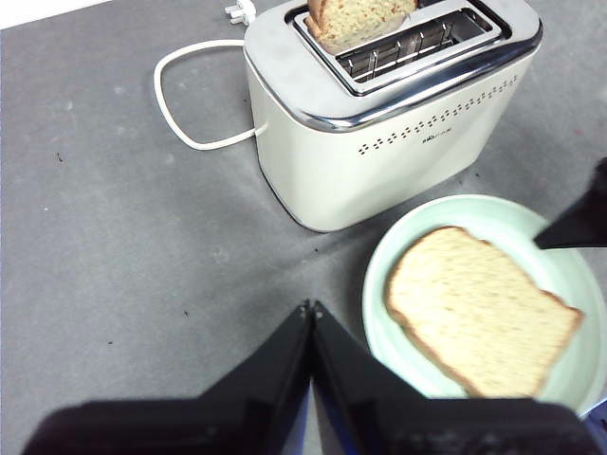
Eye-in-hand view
Tell me how far into the scene the plate near <417, 227> sits, measured from the camera. Round it. Answer: Roughly 41 cm.
From the plate near <417, 227>, how far is the point at <91, 382>? Round it. Answer: Roughly 34 cm in a straight line.
camera to the point at <444, 65> distance pls
Round it. Answer: Roughly 34 cm from the viewpoint.
Along the viewing direction, how far away is the point at <458, 380>? Round it. Answer: Close to 35 cm.
Tell me the distance from the viewpoint to the point at <581, 118>. Round it. Answer: 57 cm, roughly.
What depth would a depth sensor at the camera report for the point at <364, 55>? Round it. Answer: Estimated at 37 cm.
